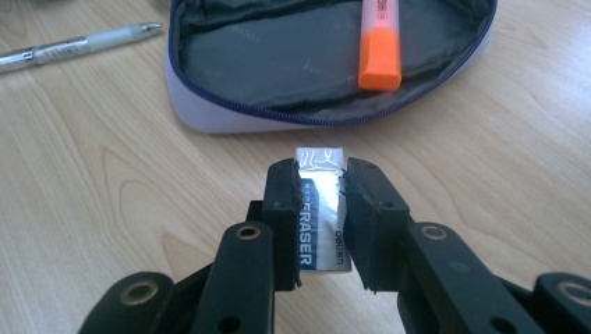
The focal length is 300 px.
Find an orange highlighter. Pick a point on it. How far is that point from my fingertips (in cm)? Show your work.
Where the fingertips would meet: pixel (318, 184), depth ~ 11.2 cm
Orange highlighter: pixel (379, 52), depth ~ 17.9 cm
Ahead = object depth - fingertip depth = 17.9 - 11.2 = 6.7 cm
Right of the fingertips ~ 4.1 cm
Down from the fingertips ~ -7.4 cm
Distance = sqrt(ahead**2 + right**2 + down**2) = sqrt(6.7**2 + 4.1**2 + (-7.4)**2) = 10.8 cm
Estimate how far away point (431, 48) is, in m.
0.20
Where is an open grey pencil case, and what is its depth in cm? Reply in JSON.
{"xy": [314, 63], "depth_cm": 20.5}
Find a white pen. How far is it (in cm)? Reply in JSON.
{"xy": [75, 46], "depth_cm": 21.6}
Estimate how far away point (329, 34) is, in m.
0.22
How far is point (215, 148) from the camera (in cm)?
18.3
